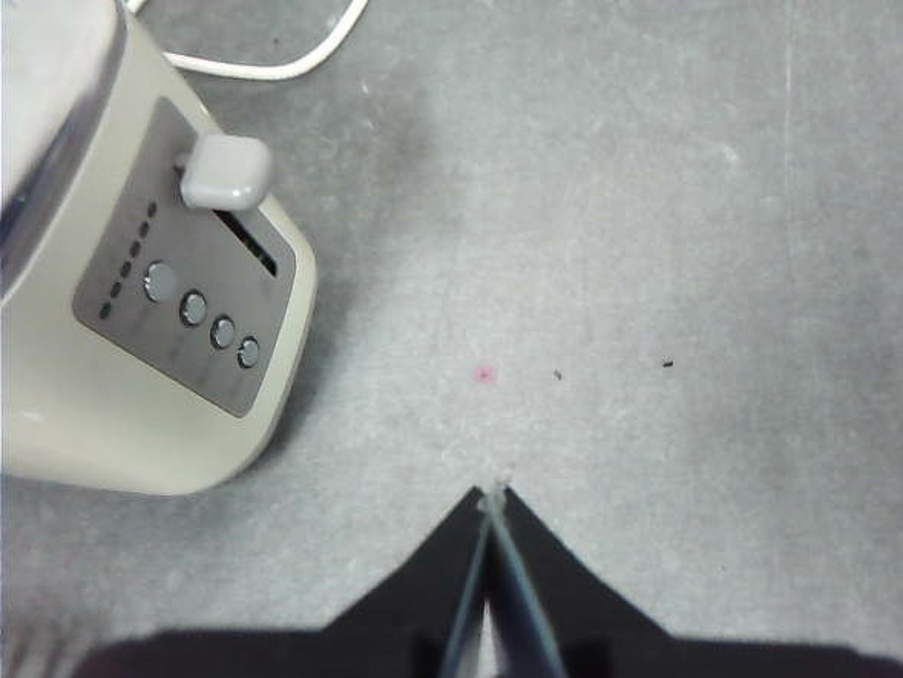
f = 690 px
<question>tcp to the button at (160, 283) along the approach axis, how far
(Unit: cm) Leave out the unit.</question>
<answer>11.4</answer>
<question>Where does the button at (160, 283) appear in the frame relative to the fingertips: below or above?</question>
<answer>above</answer>
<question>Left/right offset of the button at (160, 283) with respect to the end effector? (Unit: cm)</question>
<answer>11.6 left</answer>
